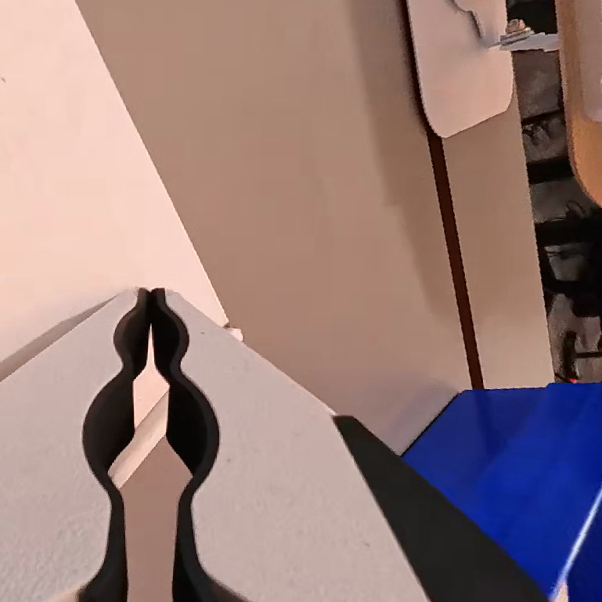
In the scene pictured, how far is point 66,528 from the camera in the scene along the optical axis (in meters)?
0.070

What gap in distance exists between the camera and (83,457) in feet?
0.264

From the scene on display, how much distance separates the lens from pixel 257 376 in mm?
103

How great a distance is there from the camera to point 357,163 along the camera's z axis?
35.3 centimetres

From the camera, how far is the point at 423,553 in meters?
0.077
